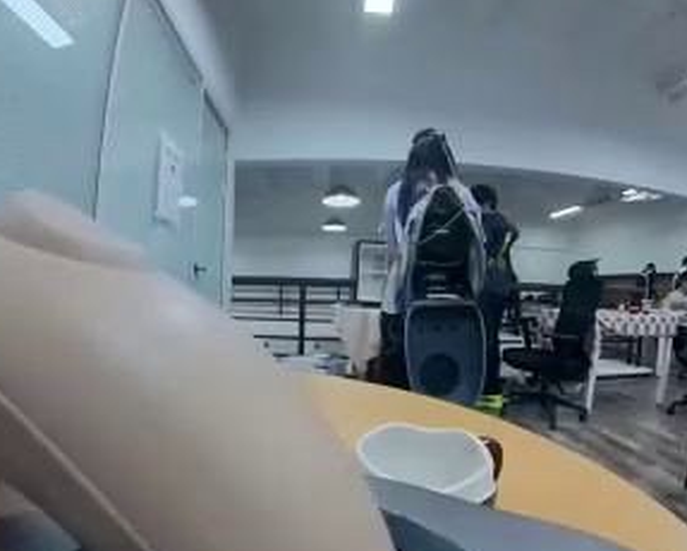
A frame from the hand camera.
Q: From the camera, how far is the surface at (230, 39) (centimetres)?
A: 281.4
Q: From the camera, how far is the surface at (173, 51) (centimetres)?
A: 171.4
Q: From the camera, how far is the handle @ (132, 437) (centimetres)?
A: 5.8
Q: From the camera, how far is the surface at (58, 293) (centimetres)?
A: 6.0
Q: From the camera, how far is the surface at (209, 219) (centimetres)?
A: 265.9
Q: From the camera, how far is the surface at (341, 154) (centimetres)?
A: 341.3
